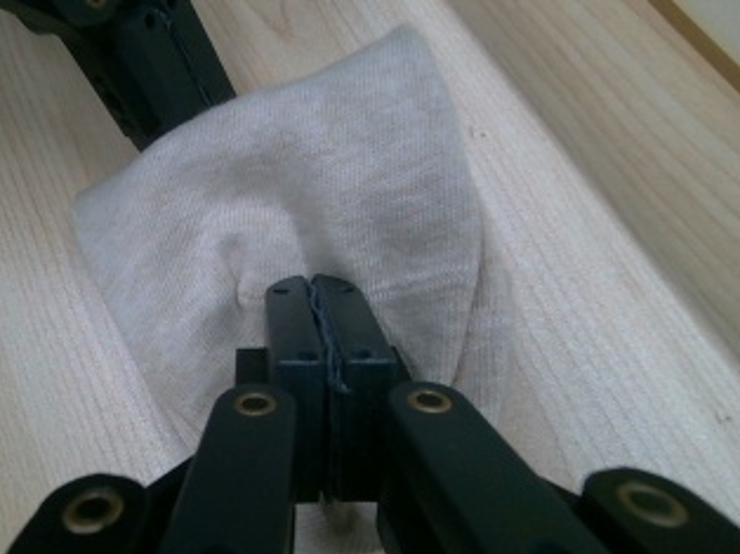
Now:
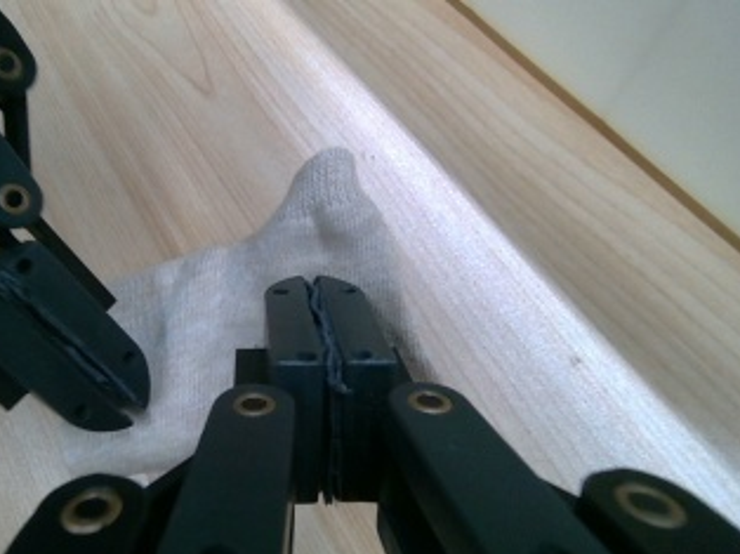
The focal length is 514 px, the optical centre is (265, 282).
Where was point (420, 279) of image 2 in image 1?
[533, 293]
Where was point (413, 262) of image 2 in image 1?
[525, 272]
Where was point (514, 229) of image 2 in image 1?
[655, 244]
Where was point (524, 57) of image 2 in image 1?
[690, 24]
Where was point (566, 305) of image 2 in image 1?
[715, 346]
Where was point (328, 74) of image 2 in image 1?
[434, 23]
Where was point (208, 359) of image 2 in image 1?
hidden
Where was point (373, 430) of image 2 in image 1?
on the gripper
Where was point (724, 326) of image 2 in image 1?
out of view
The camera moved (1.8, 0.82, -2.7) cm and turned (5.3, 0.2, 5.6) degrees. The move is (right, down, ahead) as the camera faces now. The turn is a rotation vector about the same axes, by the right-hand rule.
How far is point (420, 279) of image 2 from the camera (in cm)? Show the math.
Same point in image 1: (533, 293)
Lens distortion: small
Corrected for the turn = (533, 293) rotated by (-5.3, -0.2, -5.6) degrees = (534, 314)
Disparity in x = 534 - 420 = 114 px
Pixels from centre = 534 - 265 = 269 px
Depth = (focal length · move right - pixels from centre · move ahead) / disparity = (514 · 1.8 - 269 · (-2.7)) / 114 = (925.2 - (-726.3)) / 114 = 1651.5 / 114 = 14.5 cm
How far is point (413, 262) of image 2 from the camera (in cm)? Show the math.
Same point in image 1: (525, 272)
Lens distortion: small
Corrected for the turn = (525, 272) rotated by (-5.3, -0.2, -5.6) degrees = (523, 294)
Disparity in x = 523 - 413 = 110 px
Pixels from centre = 523 - 265 = 258 px
Depth = (focal length · move right - pixels from centre · move ahead) / disparity = (514 · 1.8 - 258 · (-2.7)) / 110 = (925.2 - (-696.6)) / 110 = 1621.8 / 110 = 14.7 cm
